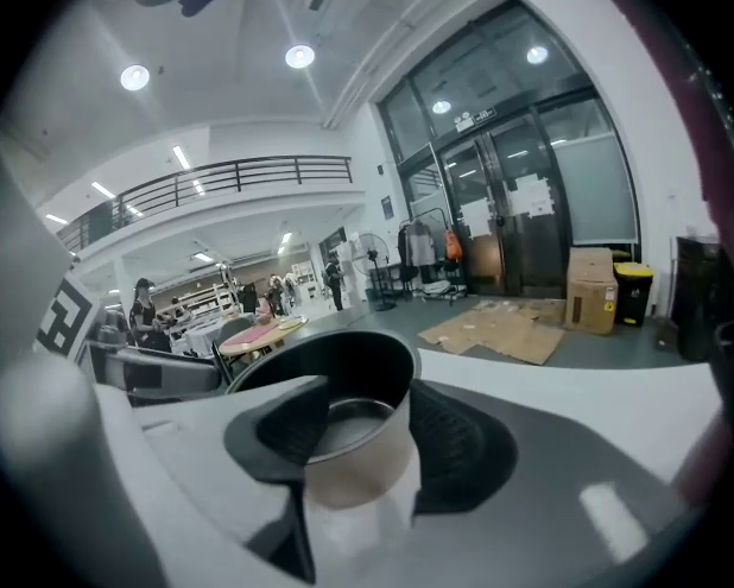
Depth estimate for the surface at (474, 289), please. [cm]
275.4 centimeters
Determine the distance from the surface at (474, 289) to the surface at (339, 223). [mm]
4272 millimeters
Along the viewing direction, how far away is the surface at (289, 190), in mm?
2956 millimeters
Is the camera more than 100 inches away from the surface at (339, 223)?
yes
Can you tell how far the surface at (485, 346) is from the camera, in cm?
144.0 centimeters
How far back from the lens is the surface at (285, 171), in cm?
308.3 centimeters
